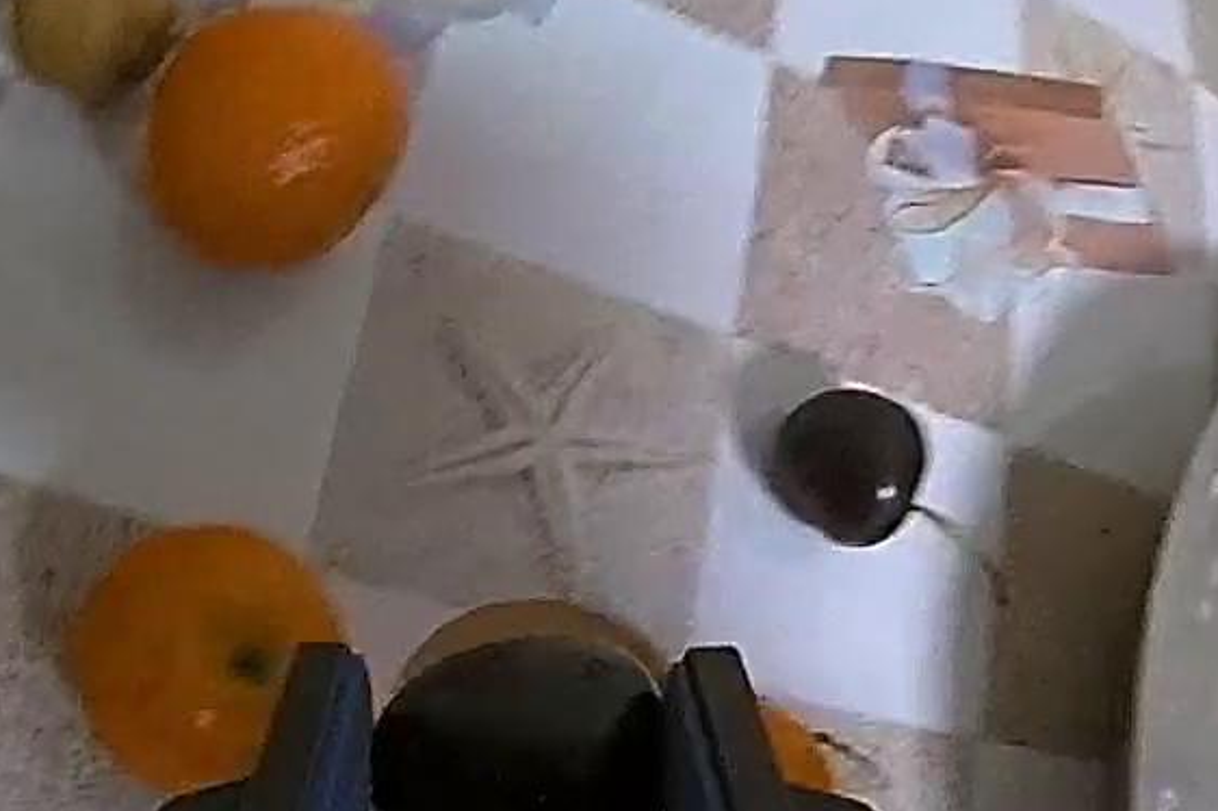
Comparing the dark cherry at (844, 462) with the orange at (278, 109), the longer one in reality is the orange.
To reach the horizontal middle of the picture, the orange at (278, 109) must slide right.
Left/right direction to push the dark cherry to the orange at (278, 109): left.
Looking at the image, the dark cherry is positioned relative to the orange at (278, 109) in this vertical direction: down.
